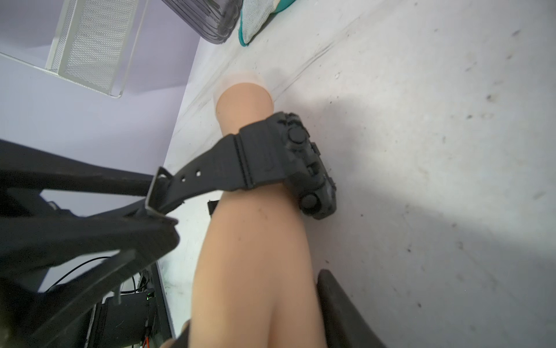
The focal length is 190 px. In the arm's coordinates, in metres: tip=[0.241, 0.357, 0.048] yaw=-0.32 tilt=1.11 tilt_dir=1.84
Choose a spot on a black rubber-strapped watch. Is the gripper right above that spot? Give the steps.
Black rubber-strapped watch: at (267, 155)
Where the gripper would land: (318, 276)
Gap right in the picture: about 0.023 m (measured parallel to the ground, though from here the point appears left of the landing spot)
Gap up in the picture: about 0.046 m
Picture right, in the arm's axes = (cos(yaw), sin(yaw)) = (cos(-0.32), sin(-0.32)) = (0.949, -0.315)
Picture up, in the arm's axes = (-sin(yaw), cos(yaw)) = (0.315, 0.949)
Move = gap right * picture right + gap up * picture up = 0.023 * (0.949, -0.315) + 0.046 * (0.315, 0.949) = (0.036, 0.036) m
Target = tip + move = (0.241, 0.357) + (0.036, 0.036) = (0.277, 0.393) m
Distance to move = sqrt(0.036^2 + 0.036^2) = 0.051 m
Lined up (within 0.02 m)? 0.051 >= 0.02, so no
